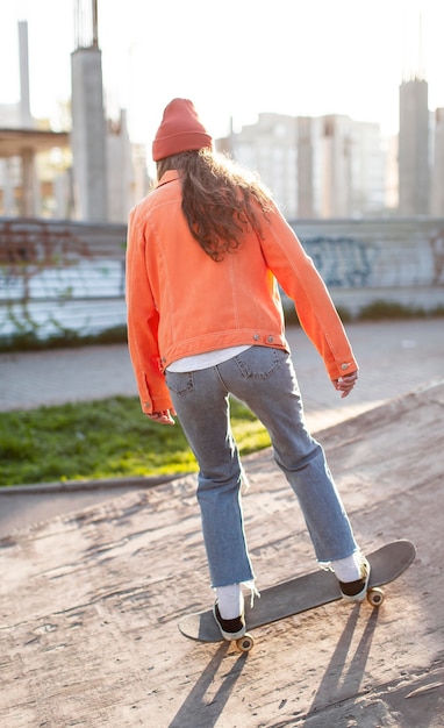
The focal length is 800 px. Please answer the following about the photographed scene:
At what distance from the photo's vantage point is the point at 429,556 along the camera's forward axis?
3398mm

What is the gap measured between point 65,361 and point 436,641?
9.30m

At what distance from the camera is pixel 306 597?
10.5 feet

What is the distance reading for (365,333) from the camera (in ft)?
45.9

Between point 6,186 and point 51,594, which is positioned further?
point 6,186

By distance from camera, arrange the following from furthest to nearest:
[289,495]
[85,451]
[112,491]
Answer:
1. [85,451]
2. [112,491]
3. [289,495]

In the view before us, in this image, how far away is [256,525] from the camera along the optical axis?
4.09 m

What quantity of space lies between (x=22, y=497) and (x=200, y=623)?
288cm

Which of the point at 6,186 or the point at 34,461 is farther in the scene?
the point at 6,186

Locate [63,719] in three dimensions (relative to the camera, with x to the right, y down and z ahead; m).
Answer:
(-0.55, 1.23, 2.79)

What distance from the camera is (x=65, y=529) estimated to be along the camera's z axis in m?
4.56

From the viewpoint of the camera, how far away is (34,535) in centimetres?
455

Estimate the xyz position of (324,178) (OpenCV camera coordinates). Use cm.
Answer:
(437, -787, 3409)

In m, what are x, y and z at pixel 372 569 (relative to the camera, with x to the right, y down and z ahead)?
(0.60, 0.82, 3.21)

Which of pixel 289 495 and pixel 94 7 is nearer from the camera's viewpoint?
pixel 289 495

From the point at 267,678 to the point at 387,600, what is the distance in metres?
0.62

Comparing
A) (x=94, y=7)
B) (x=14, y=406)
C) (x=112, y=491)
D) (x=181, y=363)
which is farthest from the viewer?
(x=94, y=7)

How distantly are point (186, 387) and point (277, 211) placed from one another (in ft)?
2.34

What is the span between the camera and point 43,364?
11.3 m

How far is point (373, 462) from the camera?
452 centimetres

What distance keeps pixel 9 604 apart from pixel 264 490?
1.53 metres

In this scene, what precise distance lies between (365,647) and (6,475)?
3974mm

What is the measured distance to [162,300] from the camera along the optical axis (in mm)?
2924
